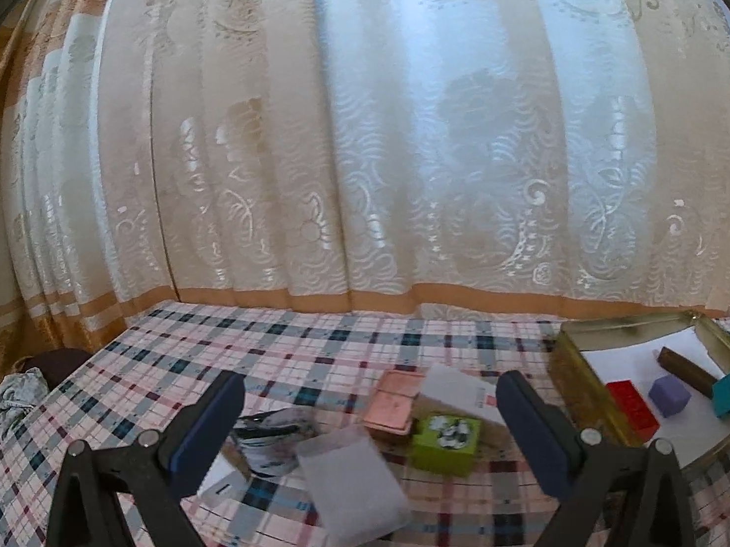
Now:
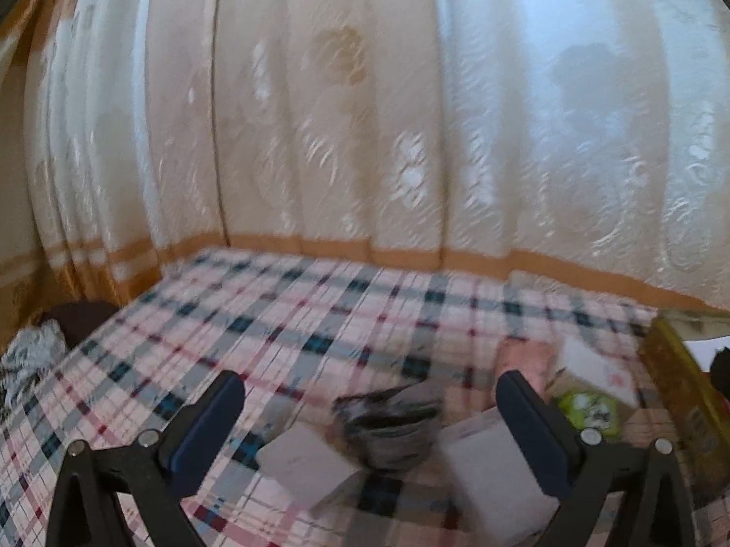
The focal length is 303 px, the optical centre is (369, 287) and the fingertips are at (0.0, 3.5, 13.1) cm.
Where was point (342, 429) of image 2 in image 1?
[231, 441]
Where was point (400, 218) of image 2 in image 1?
[307, 268]
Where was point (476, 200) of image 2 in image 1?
[367, 245]
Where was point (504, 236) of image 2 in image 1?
[400, 274]
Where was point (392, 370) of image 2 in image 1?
[286, 399]
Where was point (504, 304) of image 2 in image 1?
[404, 336]
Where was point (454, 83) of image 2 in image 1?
[336, 141]
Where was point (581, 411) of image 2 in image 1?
[437, 431]
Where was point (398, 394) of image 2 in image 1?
[271, 415]
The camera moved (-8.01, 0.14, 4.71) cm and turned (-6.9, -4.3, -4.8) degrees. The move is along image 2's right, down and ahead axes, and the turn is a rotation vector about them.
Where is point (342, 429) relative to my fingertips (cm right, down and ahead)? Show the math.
Same point in image 1: (231, 441)
Lens distortion: too large to triangulate
Depth by eye ≈ 15.8 cm
Right of the camera ≈ -1.5 cm
Down from the camera ≈ 8.1 cm
From the fingertips = (right, down, depth) - fingertips = (-1.5, 8.1, 15.8) - (0.0, 3.5, 13.1) = (-1.5, 4.6, 2.7) cm
If I closed now, would that point be between the fingertips? no
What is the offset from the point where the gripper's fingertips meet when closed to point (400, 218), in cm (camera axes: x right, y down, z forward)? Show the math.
Same point in image 1: (307, 268)
Lens distortion: small
Corrected for the turn = (307, 268) rotated by (6.9, 4.3, 4.8) degrees = (333, 227)
Shift in x = 333 - 400 = -67 px
Pixels from centre = 333 - 369 = -36 px
Depth = (focal length × move right - pixels from centre × move ahead) / shift = (303 × (-8.01) - (-36) × 4.71) / (-67) = (-2427.03 - (-169.56)) / (-67) = -2257.47 / (-67) = 33.7 cm
Right of the camera = (x - centre x) × depth / focal length = (400 - 369) × 33.7 / 303 = 3.4 cm
Down from the camera = (y - centre y) × depth / focal length = (218 - 287) × 33.7 / 303 = -7.7 cm
From the fingertips = (right, down, depth) - fingertips = (3.4, -7.7, 33.7) - (0.0, 3.5, 13.1) = (3.4, -11.2, 20.6) cm
If I closed now, would that point be between the fingertips? no
